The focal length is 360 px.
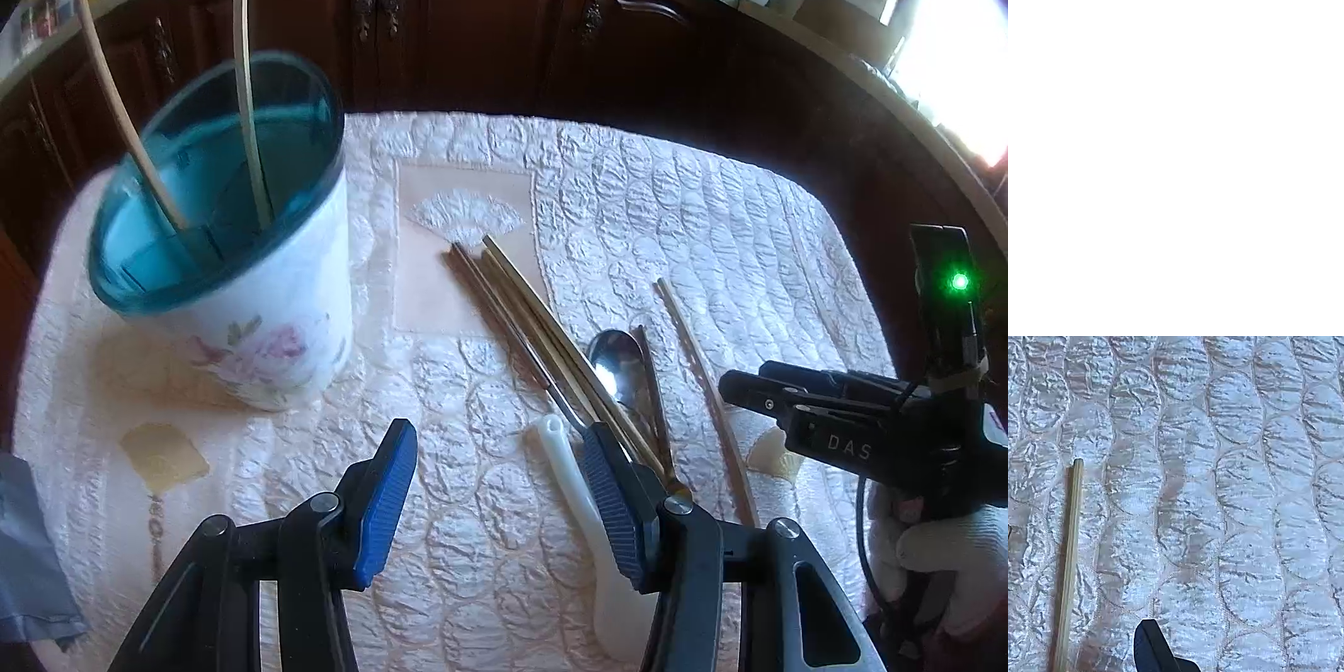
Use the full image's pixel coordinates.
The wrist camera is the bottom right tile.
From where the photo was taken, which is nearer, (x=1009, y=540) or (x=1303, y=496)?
(x=1009, y=540)

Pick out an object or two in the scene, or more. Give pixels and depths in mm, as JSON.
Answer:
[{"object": "tablecloth", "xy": [1234, 417], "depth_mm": 195}, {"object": "single chopstick", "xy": [1062, 620], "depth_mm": 141}]

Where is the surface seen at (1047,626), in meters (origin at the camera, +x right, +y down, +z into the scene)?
(-0.053, 0.052, 0.139)

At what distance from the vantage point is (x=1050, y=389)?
0.199m

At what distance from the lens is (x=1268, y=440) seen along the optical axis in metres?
0.191

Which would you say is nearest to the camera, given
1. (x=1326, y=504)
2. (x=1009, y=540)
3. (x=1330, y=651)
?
(x=1330, y=651)

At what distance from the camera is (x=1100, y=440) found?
19.1 cm

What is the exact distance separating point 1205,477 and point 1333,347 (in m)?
0.126

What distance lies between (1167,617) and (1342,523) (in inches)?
4.09

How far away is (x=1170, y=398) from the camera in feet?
0.652

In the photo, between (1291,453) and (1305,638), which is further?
(1291,453)

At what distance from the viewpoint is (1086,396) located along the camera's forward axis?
200 millimetres

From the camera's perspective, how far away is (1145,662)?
101 millimetres

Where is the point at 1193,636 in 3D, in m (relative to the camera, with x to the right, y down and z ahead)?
(0.009, 0.053, 0.141)

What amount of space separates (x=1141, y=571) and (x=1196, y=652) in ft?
0.140

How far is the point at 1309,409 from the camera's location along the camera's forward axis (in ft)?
0.639

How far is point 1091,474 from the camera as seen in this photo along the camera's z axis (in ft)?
0.594

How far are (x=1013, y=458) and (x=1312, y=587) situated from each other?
16.8 cm
